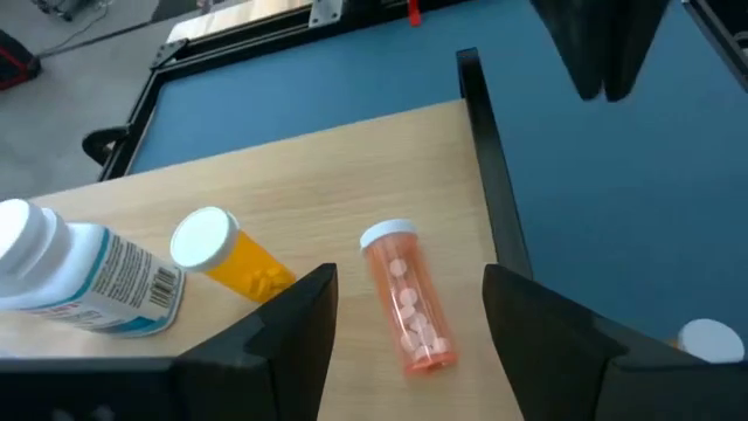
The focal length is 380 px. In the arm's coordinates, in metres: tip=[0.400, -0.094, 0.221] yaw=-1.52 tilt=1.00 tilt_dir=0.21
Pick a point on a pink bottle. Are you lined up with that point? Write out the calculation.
Pink bottle: pixel (408, 306)
Where the gripper would land if lowered vertically: (434, 336)
Error right in the picture ~ -0.009 m
Error up in the picture ~ 0.013 m
Picture right, in the arm's axes = (cos(yaw), sin(yaw)) = (cos(-1.52), sin(-1.52)) = (0.051, -0.999)
Picture up, in the arm's axes = (-sin(yaw), cos(yaw)) = (0.999, 0.051)
Move = error right * picture right + error up * picture up = -0.009 * (0.051, -0.999) + 0.013 * (0.999, 0.051) = (0.013, 0.010) m
Target = tip + move = (0.400, -0.094) + (0.013, 0.010) = (0.413, -0.084) m
Length of the move = sqrt(0.013**2 + 0.010**2) = 0.016 m
Lined up (within 0.02 m)? 0.016 < 0.02, so yes
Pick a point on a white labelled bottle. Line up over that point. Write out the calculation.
White labelled bottle: pixel (81, 269)
Where the gripper would land if lowered vertically: (434, 336)
Error right in the picture ~ -0.135 m
Error up in the picture ~ 0.023 m
Picture right, in the arm's axes = (cos(yaw), sin(yaw)) = (cos(-1.52), sin(-1.52)) = (0.051, -0.999)
Picture up, in the arm's axes = (-sin(yaw), cos(yaw)) = (0.999, 0.051)
Move = error right * picture right + error up * picture up = -0.135 * (0.051, -0.999) + 0.023 * (0.999, 0.051) = (0.016, 0.136) m
Target = tip + move = (0.400, -0.094) + (0.016, 0.136) = (0.416, 0.042) m
Length of the move = sqrt(0.016**2 + 0.136**2) = 0.137 m
Lined up before moving (within 0.02 m)? 0.137 >= 0.02, so no
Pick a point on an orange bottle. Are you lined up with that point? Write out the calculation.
Orange bottle: pixel (228, 253)
Where the gripper would land if lowered vertically: (434, 336)
Error right in the picture ~ -0.067 m
Error up in the picture ~ 0.021 m
Picture right, in the arm's axes = (cos(yaw), sin(yaw)) = (cos(-1.52), sin(-1.52)) = (0.051, -0.999)
Picture up, in the arm's axes = (-sin(yaw), cos(yaw)) = (0.999, 0.051)
Move = error right * picture right + error up * picture up = -0.067 * (0.051, -0.999) + 0.021 * (0.999, 0.051) = (0.018, 0.068) m
Target = tip + move = (0.400, -0.094) + (0.018, 0.068) = (0.418, -0.026) m
Length of the move = sqrt(0.018**2 + 0.068**2) = 0.070 m
Lined up (within 0.02 m)? 0.070 >= 0.02, so no
